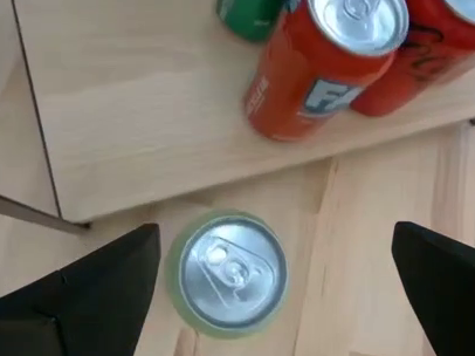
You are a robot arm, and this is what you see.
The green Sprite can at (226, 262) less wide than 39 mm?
no
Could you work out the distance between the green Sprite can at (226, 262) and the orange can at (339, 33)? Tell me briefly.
Approximately 123 mm.
